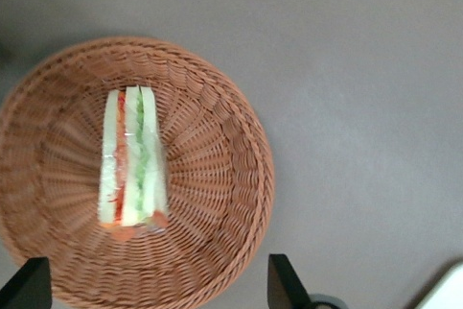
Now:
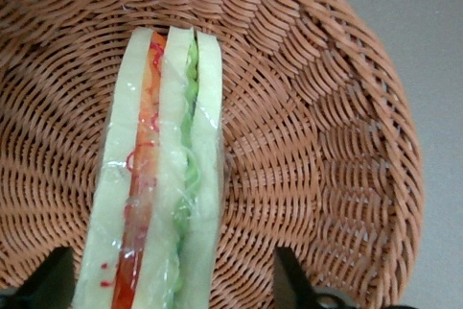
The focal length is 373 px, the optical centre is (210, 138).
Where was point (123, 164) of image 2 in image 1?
[111, 156]
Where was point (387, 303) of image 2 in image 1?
[264, 207]
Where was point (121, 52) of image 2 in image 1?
[104, 104]
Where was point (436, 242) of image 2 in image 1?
[307, 175]
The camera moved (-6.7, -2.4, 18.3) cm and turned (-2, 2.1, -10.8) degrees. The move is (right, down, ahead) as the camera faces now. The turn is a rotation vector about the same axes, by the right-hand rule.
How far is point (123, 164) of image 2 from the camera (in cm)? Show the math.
In image 1: (111, 156)
Lens distortion: small
Corrected for the turn = (111, 156) rotated by (2, -2.1, 10.8) degrees = (96, 123)
Parallax in y = 123 − 164 = -41 px
Pixels from centre = 123 − 138 = -15 px
Depth = (focal length × move down − pixels from centre × move ahead) / parallax = (373 × (-2.4) − (-15) × 18.3) / (-41) = (-895.2 − (-274.5)) / (-41) = -620.7 / (-41) = 15.1 cm
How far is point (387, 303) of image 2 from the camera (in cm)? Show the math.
In image 1: (264, 207)
Lens distortion: small
Corrected for the turn = (264, 207) rotated by (2, -2.1, 10.8) degrees = (237, 201)
Parallax in x = 237 − 387 = -150 px
Pixels from centre = 237 − 210 = 27 px
Depth = (focal length × move right − pixels from centre × move ahead) / parallax = (373 × (-6.7) − 27 × 18.3) / (-150) = (-2499.1 − 494.1) / (-150) = -2993.2 / (-150) = 20.0 cm
